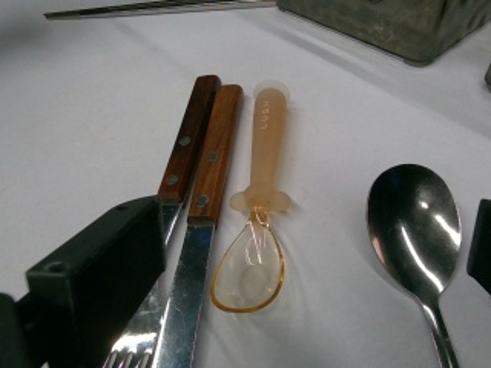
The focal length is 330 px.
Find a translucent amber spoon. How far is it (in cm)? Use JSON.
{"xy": [249, 273], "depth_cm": 13.1}
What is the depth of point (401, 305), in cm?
11.7
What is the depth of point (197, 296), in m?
0.126
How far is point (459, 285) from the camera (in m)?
0.119
